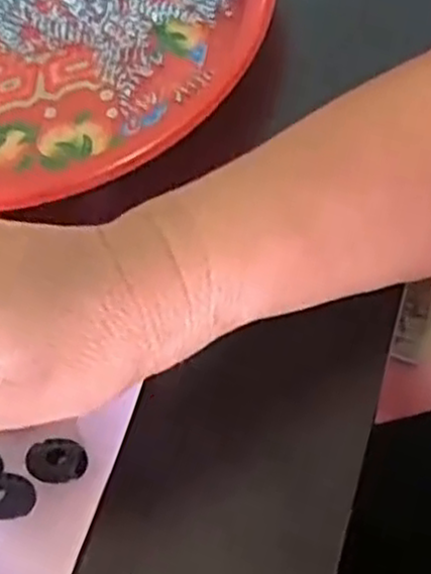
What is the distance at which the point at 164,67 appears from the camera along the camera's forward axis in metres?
0.38

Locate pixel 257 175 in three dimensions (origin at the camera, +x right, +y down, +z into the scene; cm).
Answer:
(1.4, -3.7, 26.3)

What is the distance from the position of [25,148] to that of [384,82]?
171 mm

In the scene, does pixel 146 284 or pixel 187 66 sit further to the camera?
pixel 187 66

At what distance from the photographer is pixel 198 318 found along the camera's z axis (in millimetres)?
233

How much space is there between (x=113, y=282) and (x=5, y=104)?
0.20m

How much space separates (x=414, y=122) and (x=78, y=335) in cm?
14.6

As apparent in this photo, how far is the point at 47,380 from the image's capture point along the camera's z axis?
0.675 ft

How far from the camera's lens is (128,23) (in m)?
0.39

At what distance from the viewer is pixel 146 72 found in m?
0.38

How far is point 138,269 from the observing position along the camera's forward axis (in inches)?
8.84

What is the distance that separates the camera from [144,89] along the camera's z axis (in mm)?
375

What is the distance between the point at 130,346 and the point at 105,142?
0.557ft

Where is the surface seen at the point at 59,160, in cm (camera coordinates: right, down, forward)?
(-7.3, -5.8, 36.4)

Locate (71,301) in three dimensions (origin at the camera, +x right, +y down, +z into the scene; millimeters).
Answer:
(-39, 4, 208)

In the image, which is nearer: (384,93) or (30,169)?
(384,93)

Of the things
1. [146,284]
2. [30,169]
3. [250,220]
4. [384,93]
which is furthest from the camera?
[30,169]

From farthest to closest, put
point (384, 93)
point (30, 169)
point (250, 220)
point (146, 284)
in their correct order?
point (30, 169) → point (384, 93) → point (250, 220) → point (146, 284)

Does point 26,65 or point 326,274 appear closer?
point 326,274

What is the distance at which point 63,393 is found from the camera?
0.21m

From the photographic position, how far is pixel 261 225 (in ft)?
0.81

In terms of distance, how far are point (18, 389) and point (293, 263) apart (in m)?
0.09
